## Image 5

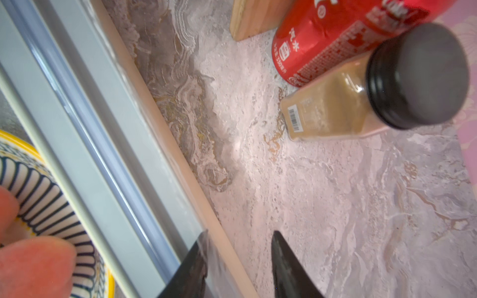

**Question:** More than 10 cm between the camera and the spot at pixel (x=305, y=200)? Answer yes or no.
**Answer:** yes

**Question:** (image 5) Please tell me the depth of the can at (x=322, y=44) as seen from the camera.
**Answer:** 10.8 cm

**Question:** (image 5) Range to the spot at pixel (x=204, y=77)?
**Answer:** 15.6 cm

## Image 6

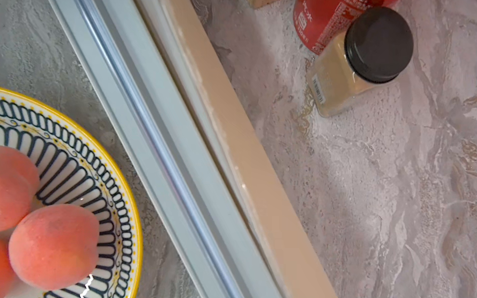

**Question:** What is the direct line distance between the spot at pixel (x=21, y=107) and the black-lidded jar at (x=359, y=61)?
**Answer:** 22.0 cm

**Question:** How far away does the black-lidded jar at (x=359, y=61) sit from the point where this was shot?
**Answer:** 20.0 cm

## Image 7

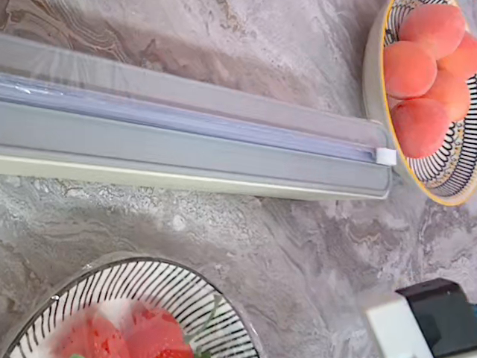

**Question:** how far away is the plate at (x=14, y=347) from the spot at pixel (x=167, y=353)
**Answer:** 8.4 cm

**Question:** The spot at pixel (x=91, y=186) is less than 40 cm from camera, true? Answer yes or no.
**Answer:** yes

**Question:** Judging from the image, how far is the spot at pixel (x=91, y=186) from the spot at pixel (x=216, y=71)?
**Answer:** 13.9 cm

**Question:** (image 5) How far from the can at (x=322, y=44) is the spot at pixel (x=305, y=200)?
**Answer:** 13.4 cm

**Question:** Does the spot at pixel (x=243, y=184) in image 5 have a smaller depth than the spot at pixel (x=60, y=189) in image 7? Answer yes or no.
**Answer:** yes

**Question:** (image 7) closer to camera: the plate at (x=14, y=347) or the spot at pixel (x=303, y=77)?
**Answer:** the plate at (x=14, y=347)

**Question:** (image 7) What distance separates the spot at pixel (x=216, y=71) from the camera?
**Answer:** 38.4 cm

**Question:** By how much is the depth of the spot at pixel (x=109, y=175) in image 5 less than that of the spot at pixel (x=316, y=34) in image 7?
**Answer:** 39.6 cm

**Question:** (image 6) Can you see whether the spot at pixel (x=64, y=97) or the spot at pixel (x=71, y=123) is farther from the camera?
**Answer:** the spot at pixel (x=64, y=97)

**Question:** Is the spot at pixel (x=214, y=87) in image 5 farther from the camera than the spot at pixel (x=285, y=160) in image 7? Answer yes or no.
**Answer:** no

